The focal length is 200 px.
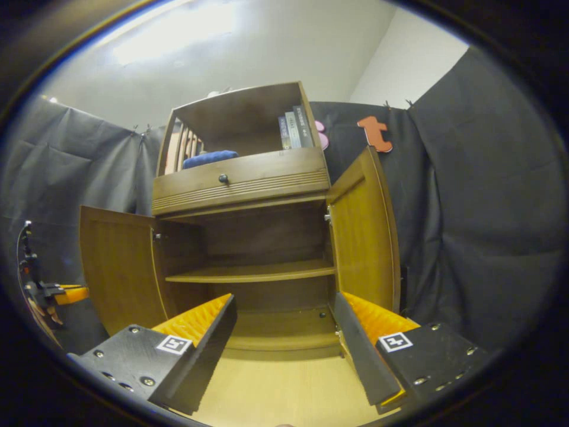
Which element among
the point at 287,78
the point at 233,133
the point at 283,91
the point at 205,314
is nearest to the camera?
the point at 205,314

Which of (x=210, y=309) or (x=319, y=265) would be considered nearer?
(x=210, y=309)

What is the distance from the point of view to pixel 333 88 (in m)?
1.89

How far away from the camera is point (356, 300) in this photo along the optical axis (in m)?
0.13

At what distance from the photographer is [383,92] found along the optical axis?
50.71 inches

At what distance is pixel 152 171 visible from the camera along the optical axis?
0.85m

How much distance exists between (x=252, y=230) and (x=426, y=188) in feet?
3.21

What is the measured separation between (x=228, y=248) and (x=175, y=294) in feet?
1.19

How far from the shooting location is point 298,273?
52.2 centimetres

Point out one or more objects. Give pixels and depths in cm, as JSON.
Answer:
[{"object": "cabinet", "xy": [248, 237], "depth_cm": 83.5}]

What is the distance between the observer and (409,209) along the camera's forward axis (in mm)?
836

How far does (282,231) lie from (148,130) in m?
1.19

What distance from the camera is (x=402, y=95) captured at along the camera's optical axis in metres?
1.03

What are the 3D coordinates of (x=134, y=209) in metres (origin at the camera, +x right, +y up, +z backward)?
(-0.767, 0.028, -0.748)

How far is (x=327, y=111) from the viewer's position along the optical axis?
3.249 feet

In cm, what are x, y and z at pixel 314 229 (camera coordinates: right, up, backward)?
(13.2, -7.8, -82.4)

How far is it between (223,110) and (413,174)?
1.07 meters

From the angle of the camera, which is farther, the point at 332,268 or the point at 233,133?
the point at 233,133
